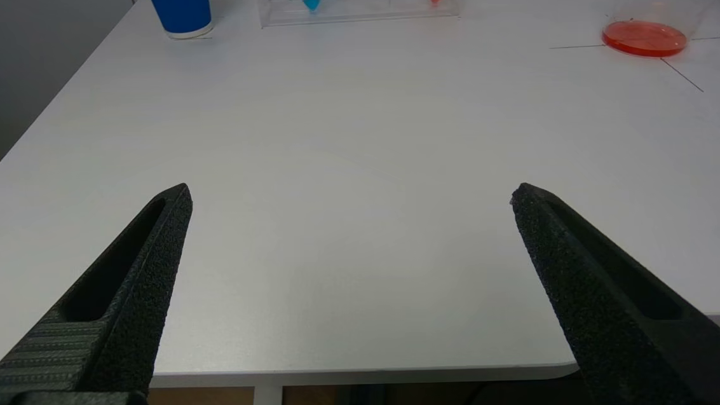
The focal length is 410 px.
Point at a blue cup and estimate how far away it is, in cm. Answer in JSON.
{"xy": [181, 2], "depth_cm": 46.3}
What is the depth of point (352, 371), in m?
0.204
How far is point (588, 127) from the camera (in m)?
0.326
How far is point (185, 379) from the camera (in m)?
0.209
